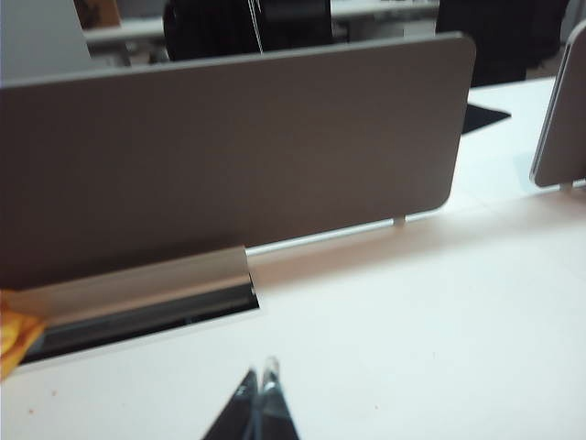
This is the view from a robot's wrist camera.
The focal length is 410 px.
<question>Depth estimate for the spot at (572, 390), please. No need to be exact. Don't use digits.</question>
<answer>fifty-two centimetres</answer>
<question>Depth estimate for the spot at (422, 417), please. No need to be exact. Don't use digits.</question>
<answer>fifty centimetres</answer>
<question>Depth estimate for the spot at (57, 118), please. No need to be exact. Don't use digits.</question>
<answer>fifty-five centimetres</answer>
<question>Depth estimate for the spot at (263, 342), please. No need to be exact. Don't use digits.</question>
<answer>sixty-one centimetres</answer>
